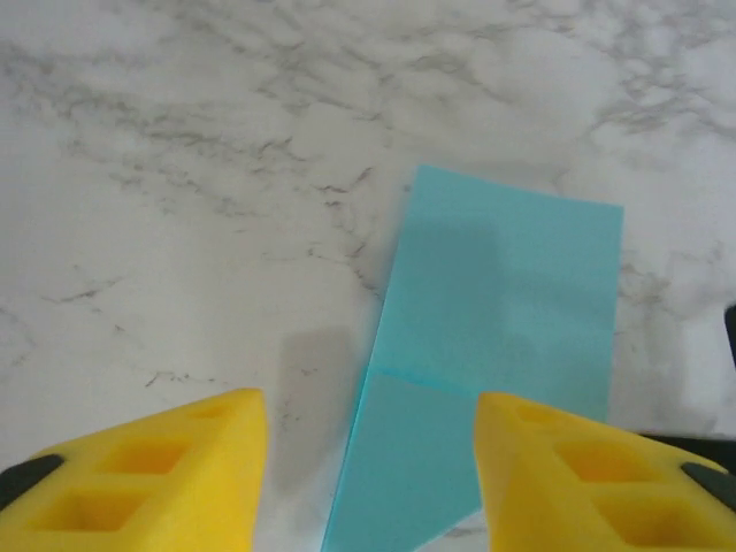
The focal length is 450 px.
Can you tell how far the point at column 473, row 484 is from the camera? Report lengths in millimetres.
178
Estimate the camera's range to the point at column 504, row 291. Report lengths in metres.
0.206
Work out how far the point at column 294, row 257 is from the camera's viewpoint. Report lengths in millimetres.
194
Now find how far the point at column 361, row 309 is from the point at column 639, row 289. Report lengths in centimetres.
18.8
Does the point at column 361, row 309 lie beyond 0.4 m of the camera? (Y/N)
N
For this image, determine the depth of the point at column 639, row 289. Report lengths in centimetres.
27.8
